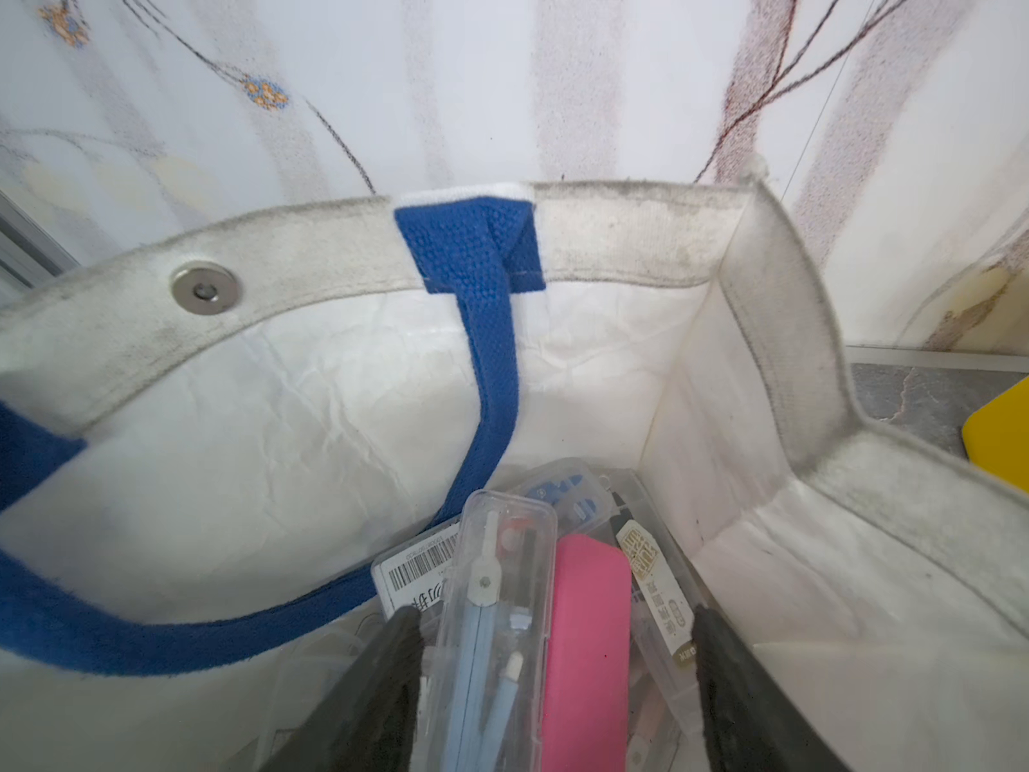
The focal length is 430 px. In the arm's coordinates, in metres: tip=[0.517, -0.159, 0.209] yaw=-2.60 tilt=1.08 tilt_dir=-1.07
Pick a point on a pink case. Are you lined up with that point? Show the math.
Pink case: at (588, 644)
Spot straight below the gripper: (539, 662)
Offset right in the picture ≈ 0.022 m
Offset up in the picture ≈ 0.006 m
Picture right, in the arm's axes = (cos(yaw), sin(yaw)) = (cos(-2.60), sin(-2.60)) = (-0.857, -0.516)
Picture up, in the arm's axes = (-sin(yaw), cos(yaw)) = (0.516, -0.857)
Move = offset right · picture right + offset up · picture up = 0.022 · (-0.857, -0.516) + 0.006 · (0.516, -0.857) = (-0.016, -0.016) m
Target = tip + move = (0.517, -0.159) + (-0.016, -0.016) = (0.501, -0.175) m
Distance to move = √((-0.016)² + (-0.016)²) = 0.023 m
Lined up (within 0.02 m)? 0.023 ≥ 0.02, so no
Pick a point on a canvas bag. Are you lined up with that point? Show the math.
Canvas bag: at (287, 424)
Spot straight below the gripper: (539, 662)
Offset right in the picture ≈ -0.094 m
Offset up in the picture ≈ 0.063 m
Picture right, in the arm's axes = (cos(yaw), sin(yaw)) = (cos(-2.60), sin(-2.60)) = (-0.857, -0.516)
Picture up, in the arm's axes = (-sin(yaw), cos(yaw)) = (0.516, -0.857)
Move = offset right · picture right + offset up · picture up = -0.094 · (-0.857, -0.516) + 0.063 · (0.516, -0.857) = (0.113, -0.005) m
Target = tip + move = (0.517, -0.159) + (0.113, -0.005) = (0.630, -0.164) m
Distance to move = √(0.113² + (-0.005)²) = 0.113 m
Lined up (within 0.02 m)? 0.113 ≥ 0.02, so no
